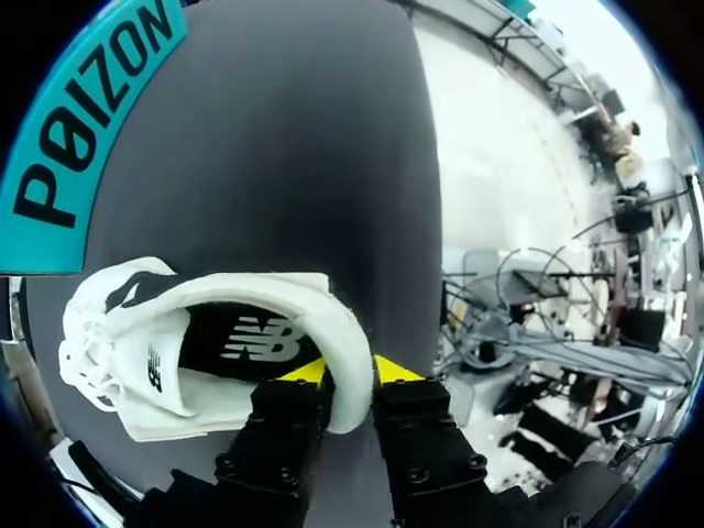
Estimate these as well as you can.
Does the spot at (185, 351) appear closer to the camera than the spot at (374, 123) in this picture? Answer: Yes.
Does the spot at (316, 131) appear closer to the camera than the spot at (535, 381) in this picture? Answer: Yes.
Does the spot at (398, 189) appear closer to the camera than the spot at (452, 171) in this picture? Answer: Yes.
